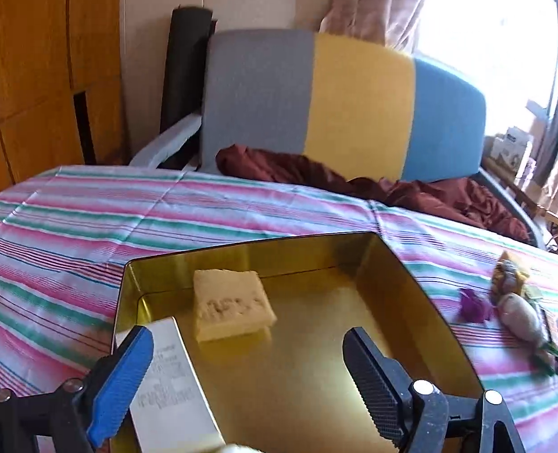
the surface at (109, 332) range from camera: 0.21 m
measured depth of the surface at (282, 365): 0.21 m
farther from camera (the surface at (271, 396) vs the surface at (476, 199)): the surface at (476, 199)
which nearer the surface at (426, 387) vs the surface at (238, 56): the surface at (426, 387)
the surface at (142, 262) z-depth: 0.23 m
